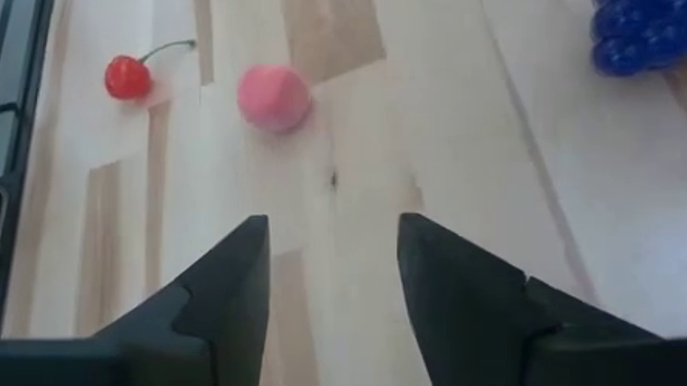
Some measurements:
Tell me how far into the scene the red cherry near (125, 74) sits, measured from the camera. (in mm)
About 273 mm.
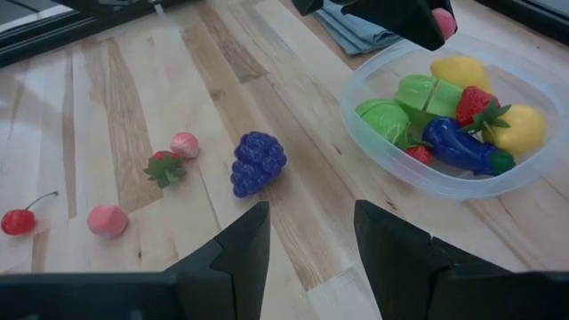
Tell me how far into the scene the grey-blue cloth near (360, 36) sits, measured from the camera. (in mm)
About 381 mm.
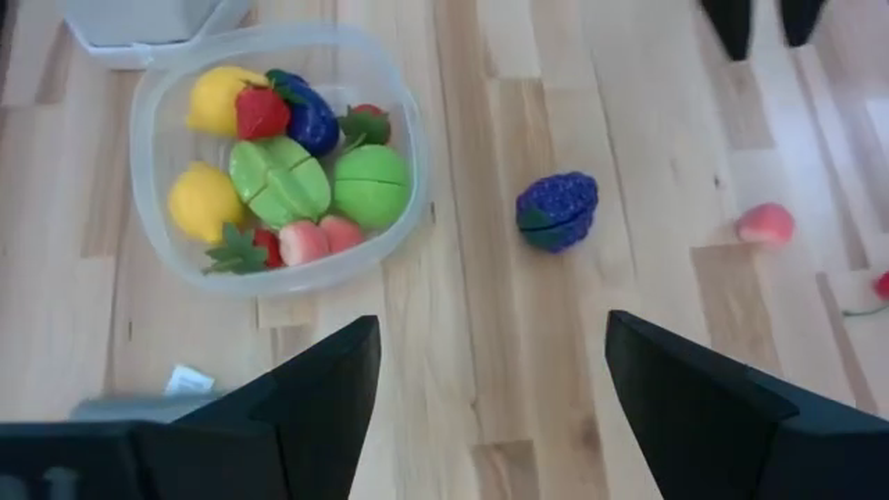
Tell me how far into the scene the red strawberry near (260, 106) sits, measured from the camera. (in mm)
About 264 mm.
